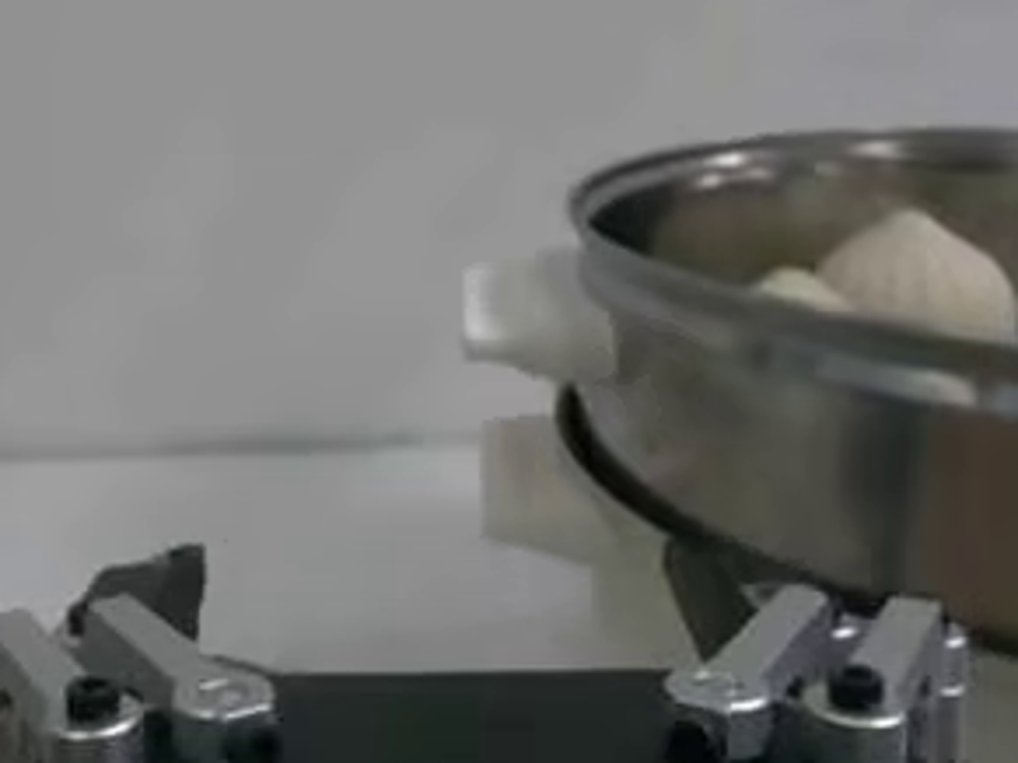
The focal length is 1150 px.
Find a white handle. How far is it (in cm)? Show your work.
Location: (533, 327)
Edges: (463, 315), (603, 315)
Apparent size = 603 - 463 = 140 px
Physical size ≈ 4.3 cm
Depth = focal length * physical size / apparent size = 1150 * 4.3 / 140 = 35.3 cm
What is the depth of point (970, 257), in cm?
42.5
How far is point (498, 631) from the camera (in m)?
0.53
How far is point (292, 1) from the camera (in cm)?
66.0
